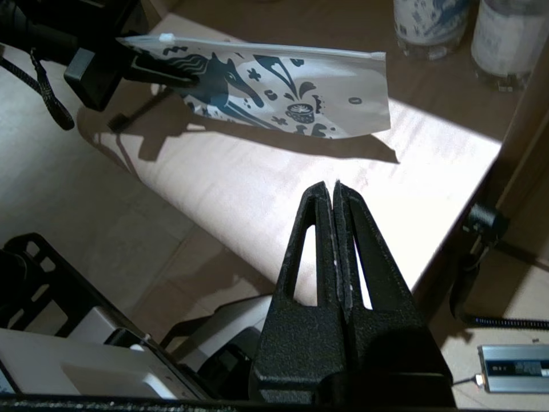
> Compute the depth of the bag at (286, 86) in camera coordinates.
27.6 cm.
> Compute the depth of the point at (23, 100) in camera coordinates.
199.7 cm.
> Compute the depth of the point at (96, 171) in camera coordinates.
159.9 cm.
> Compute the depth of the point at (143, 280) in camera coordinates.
131.2 cm.
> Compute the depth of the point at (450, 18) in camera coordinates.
31.6 cm.
